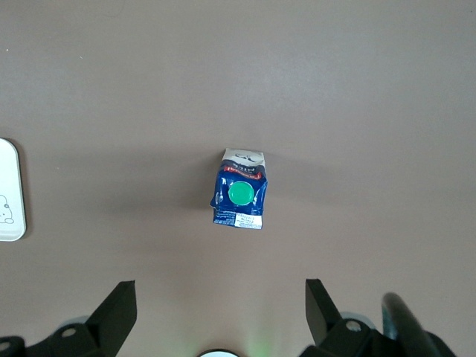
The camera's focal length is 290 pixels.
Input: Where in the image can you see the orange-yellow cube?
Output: This photo doesn't show any orange-yellow cube.
